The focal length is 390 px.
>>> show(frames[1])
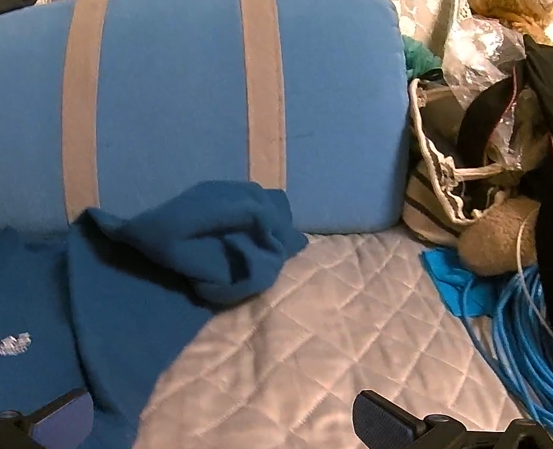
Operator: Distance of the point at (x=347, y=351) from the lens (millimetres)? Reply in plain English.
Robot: Somewhere near 326 millimetres.
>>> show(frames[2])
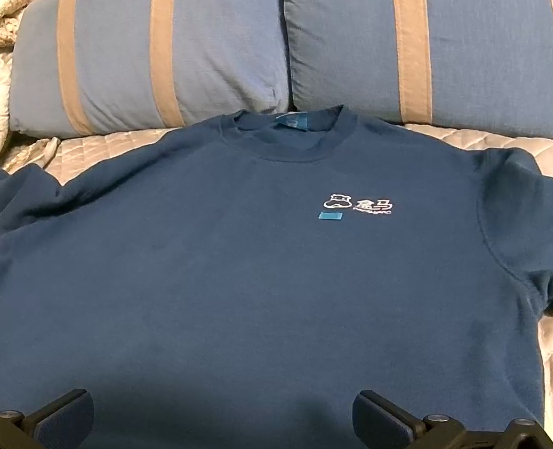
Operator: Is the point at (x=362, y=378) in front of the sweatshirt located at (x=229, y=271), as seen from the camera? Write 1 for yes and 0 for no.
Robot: 1
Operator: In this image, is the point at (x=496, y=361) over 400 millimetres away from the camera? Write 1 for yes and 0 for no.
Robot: 0
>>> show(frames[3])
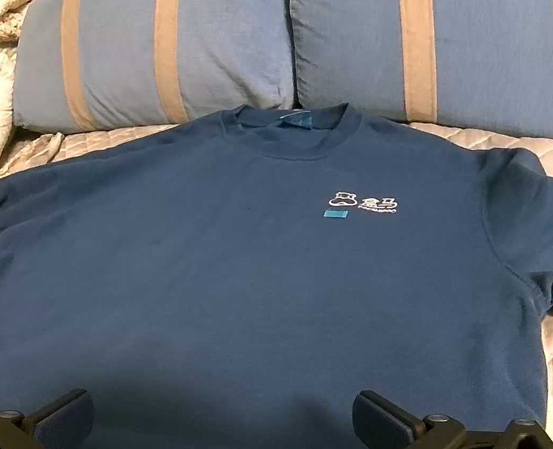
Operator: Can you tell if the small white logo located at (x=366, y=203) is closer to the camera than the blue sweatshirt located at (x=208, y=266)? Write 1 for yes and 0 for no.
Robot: 0
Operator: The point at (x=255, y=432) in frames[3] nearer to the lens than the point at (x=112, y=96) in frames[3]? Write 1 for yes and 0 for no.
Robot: 1
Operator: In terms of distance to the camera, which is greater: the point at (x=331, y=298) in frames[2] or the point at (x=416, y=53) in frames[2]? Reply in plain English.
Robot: The point at (x=416, y=53) in frames[2] is farther.
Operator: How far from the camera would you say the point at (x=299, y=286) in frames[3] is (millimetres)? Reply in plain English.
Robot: That's 257 millimetres.
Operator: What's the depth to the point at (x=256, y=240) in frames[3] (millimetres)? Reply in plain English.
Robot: It's roughly 306 millimetres from the lens.
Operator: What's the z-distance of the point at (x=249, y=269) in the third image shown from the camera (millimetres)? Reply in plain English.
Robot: Roughly 276 millimetres.
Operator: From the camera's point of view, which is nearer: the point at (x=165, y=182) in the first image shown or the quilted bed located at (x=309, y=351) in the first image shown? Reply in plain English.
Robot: It's the quilted bed located at (x=309, y=351) in the first image shown.
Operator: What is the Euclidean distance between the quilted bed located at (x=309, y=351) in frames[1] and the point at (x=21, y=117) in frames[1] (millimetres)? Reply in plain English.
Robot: Around 443 millimetres.
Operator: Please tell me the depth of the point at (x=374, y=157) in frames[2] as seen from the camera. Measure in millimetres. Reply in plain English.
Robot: Approximately 414 millimetres.
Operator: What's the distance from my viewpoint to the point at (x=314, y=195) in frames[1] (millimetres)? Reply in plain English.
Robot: Somewhere near 492 millimetres.
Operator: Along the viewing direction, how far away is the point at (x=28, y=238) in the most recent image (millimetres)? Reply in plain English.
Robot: 333 millimetres or so.
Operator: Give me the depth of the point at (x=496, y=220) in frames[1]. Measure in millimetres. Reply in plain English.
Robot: About 400 millimetres.
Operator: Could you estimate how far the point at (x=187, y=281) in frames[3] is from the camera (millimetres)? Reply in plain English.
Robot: The depth is 270 millimetres.
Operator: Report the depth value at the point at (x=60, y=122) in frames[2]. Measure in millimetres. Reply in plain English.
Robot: The point at (x=60, y=122) in frames[2] sits about 666 millimetres away.
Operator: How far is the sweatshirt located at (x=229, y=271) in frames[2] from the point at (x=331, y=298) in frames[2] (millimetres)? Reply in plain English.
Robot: Roughly 75 millimetres.
